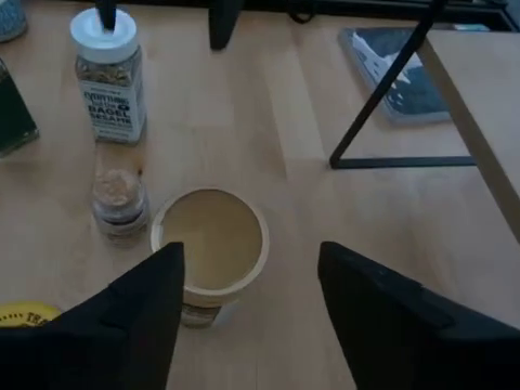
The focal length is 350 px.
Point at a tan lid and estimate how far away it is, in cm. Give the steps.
Location: (208, 241)
Endpoints: (184, 195), (241, 288)
Apparent size = √((241 - 184)² + (288 - 195)²) = 109 px
Actual size ≈ 5.5 cm
Depth = focal length × actual size / apparent size = 350 × 5.5 / 109 = 17.7 cm
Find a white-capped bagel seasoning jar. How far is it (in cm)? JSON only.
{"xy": [106, 76], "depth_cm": 25.4}
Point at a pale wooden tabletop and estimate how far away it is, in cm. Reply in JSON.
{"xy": [347, 211], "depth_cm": 32.0}
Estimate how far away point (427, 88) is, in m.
0.40
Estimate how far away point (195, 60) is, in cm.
39.3
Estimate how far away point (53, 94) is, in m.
0.35
